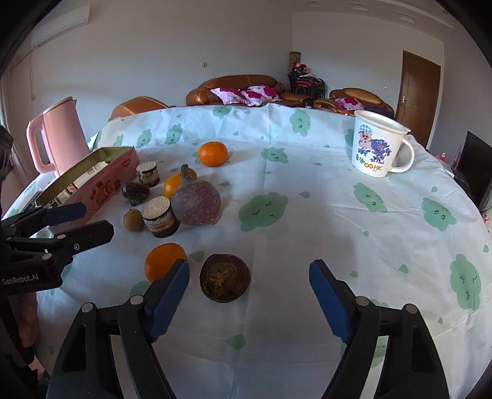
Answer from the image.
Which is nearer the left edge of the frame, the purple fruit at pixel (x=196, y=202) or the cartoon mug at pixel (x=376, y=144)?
the purple fruit
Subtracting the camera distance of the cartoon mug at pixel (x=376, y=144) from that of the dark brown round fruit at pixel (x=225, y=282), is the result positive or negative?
negative
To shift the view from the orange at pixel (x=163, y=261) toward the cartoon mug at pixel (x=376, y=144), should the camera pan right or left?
right
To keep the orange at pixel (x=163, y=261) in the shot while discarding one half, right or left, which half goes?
right
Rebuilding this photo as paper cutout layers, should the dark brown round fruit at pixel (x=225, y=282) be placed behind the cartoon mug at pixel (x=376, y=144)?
no
